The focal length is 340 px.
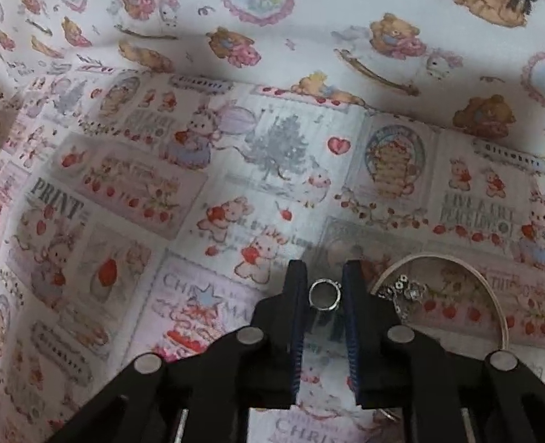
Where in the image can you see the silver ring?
(324, 295)

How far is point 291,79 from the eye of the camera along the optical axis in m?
0.160

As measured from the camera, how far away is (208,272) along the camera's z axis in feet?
0.449

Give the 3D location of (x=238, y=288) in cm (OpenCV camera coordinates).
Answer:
(-1.4, 2.7, 13.3)

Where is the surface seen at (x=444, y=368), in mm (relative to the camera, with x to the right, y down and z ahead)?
(38, 35, 65)

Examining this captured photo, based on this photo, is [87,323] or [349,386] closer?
[349,386]

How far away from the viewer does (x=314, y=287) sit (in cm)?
12.7

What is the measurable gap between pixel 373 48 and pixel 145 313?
14.7 centimetres

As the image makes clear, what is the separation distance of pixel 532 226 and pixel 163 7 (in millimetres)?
207

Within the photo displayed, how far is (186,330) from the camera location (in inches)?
5.08

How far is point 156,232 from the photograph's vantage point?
14.7 cm

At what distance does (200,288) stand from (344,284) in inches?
2.33

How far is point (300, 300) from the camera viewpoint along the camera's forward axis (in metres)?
0.100

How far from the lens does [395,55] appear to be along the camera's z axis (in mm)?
119

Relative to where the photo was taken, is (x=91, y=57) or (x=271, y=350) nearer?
(x=271, y=350)

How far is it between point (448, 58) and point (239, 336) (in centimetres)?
12.4

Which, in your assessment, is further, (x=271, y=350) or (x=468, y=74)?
(x=468, y=74)

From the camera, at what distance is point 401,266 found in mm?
125
